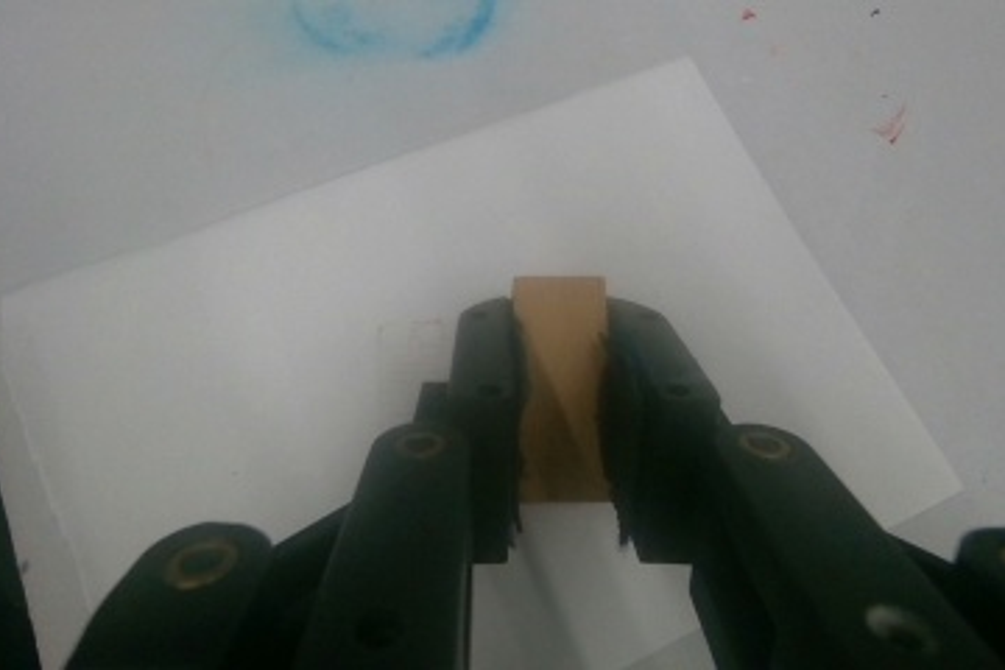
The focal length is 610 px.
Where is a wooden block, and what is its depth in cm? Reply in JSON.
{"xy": [559, 302], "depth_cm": 9.5}
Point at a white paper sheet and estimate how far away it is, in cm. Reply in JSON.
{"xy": [219, 358], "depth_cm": 11.4}
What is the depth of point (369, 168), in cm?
12.8
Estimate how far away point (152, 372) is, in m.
0.11
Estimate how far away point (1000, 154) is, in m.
0.14
